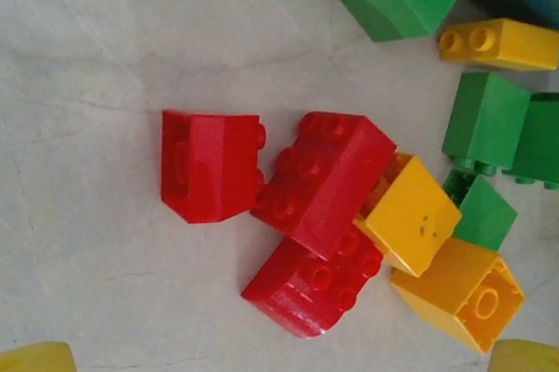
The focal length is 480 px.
Scanning the camera image from right to left, does the yellow lego at (502, 43) show up later than the gripper?

no

In the camera's view, which way, right or left, should the yellow lego at (502, 43) be pushed to move it toward the gripper?

left

